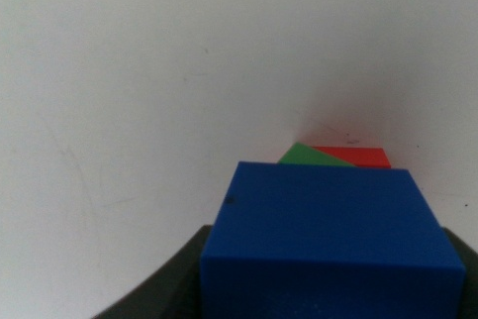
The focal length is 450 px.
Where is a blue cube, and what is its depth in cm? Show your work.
Pixel: (332, 230)
Endpoints: (207, 240), (448, 240)
Span in the image = 448 − 207 = 241 px
Real span ≈ 5.7 cm
Depth = focal length × real span / span in the image = 450 × 5.7 / 241 = 10.6 cm
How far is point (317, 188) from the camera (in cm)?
13.5
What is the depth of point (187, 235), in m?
0.256
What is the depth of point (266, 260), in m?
0.097
